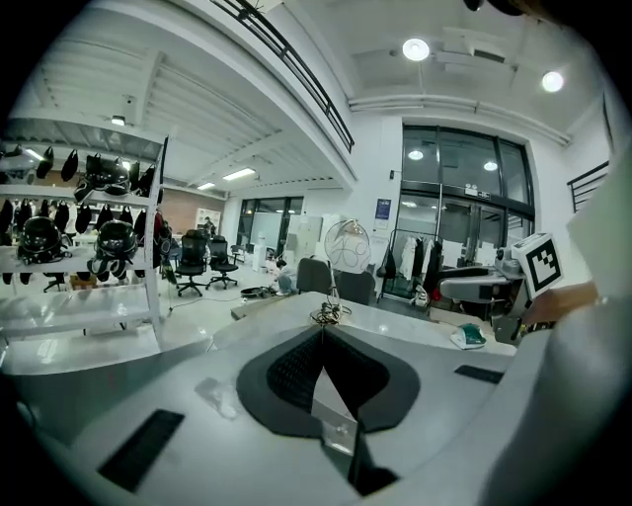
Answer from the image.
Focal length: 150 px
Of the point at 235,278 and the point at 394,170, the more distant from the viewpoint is the point at 235,278.
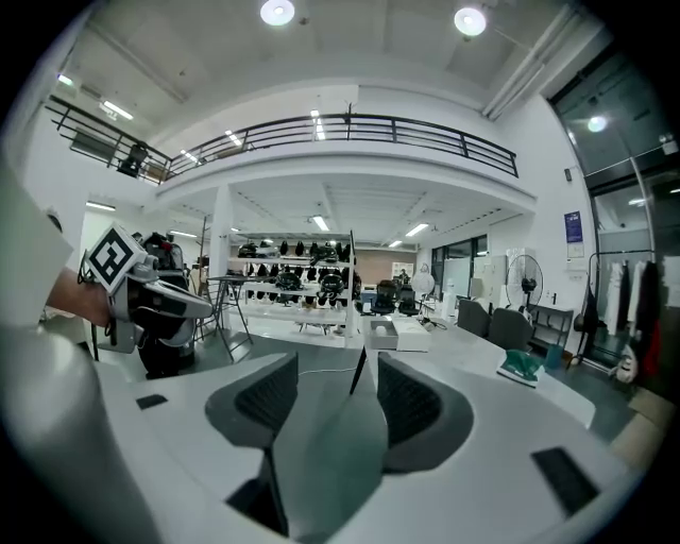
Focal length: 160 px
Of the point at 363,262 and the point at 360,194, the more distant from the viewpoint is the point at 363,262.
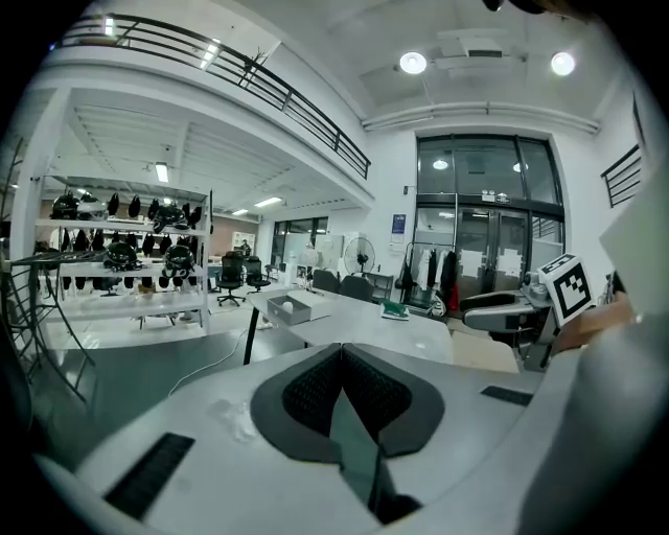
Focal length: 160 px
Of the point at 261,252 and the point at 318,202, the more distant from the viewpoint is the point at 261,252.
